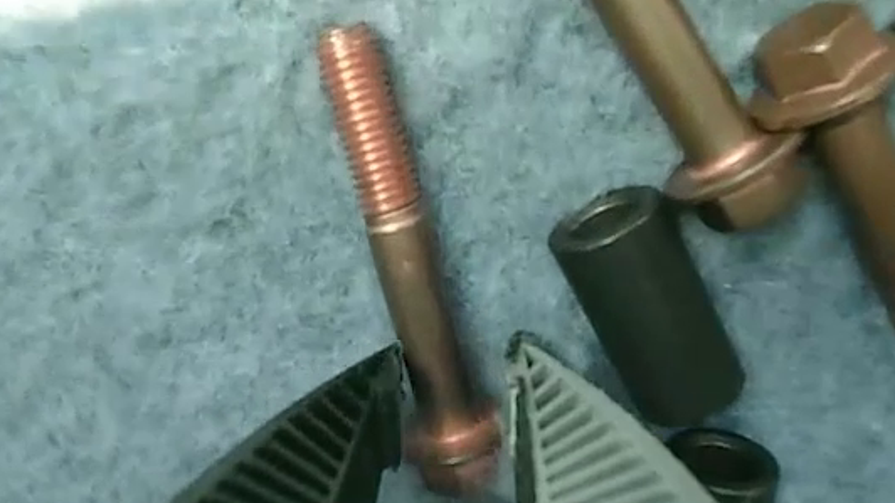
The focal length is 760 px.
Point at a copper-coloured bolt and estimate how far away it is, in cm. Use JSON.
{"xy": [455, 436], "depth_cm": 11.9}
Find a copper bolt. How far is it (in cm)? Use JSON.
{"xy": [825, 64], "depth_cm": 9.8}
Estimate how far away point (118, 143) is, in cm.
11.8
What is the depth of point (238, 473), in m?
0.098
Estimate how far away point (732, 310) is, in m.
0.123
